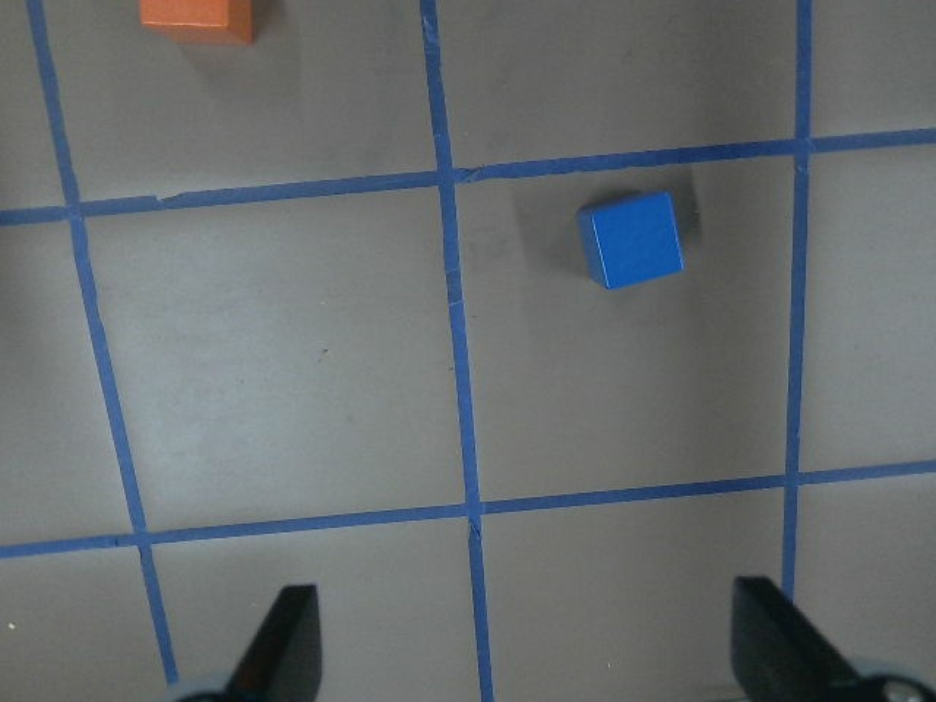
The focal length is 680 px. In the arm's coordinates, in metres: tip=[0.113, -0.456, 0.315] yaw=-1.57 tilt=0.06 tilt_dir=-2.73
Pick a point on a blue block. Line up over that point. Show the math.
Blue block: at (629, 234)
Spot straight below the gripper: (477, 358)
Error right in the picture ≈ 0.091 m
Error up in the picture ≈ 0.083 m
Picture right, in the arm's axes = (cos(yaw), sin(yaw)) = (cos(-1.57), sin(-1.57)) = (0.001, -1.000)
Picture up, in the arm's axes = (-sin(yaw), cos(yaw)) = (1.000, 0.001)
Move = error right × picture right + error up × picture up = 0.091 × (0.001, -1.000) + 0.083 × (1.000, 0.001) = (0.083, -0.091) m
Goal = tip + move = (0.113, -0.456) + (0.083, -0.091) = (0.196, -0.547) m
Length of the move = √(0.083² + (-0.091)²) = 0.123 m
Lined up already (within 0.02 m)? 0.123 ≥ 0.02, so no
